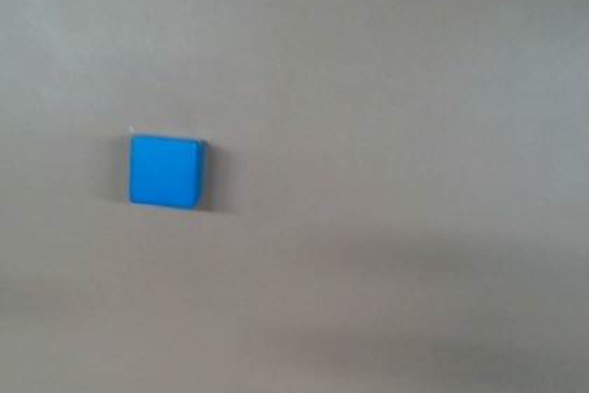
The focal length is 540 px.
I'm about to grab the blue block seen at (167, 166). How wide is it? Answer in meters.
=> 0.054
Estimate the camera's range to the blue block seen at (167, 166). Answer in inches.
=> 16.1
